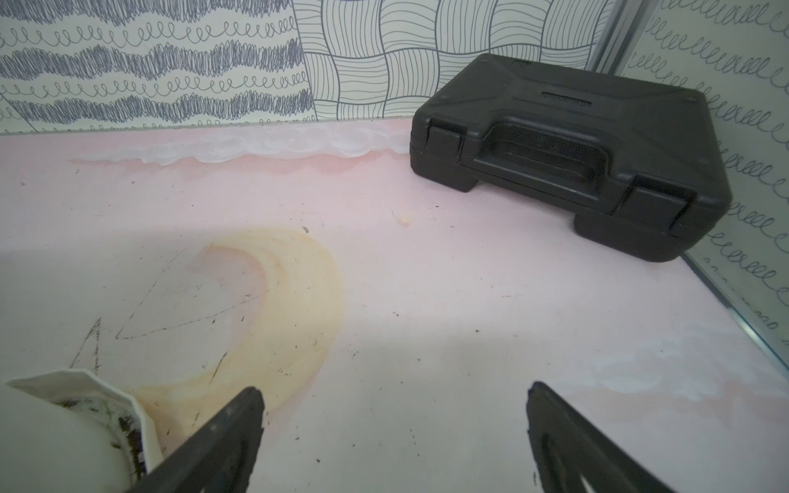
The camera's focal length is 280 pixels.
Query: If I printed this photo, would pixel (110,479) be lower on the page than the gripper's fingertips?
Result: Yes.
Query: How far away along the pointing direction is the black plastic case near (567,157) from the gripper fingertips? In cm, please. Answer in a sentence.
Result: Projected onto the approach axis, the distance from the fingertips to the black plastic case near (567,157) comes to 17cm.
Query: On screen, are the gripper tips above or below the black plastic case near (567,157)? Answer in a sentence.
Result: The gripper tips appear below the black plastic case near (567,157) in the photo.
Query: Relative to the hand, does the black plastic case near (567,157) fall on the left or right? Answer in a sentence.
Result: To center on the black plastic case near (567,157), the arm must translate right.
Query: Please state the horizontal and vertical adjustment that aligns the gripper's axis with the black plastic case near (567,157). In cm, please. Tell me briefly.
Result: Shift 14cm right and 4cm up.
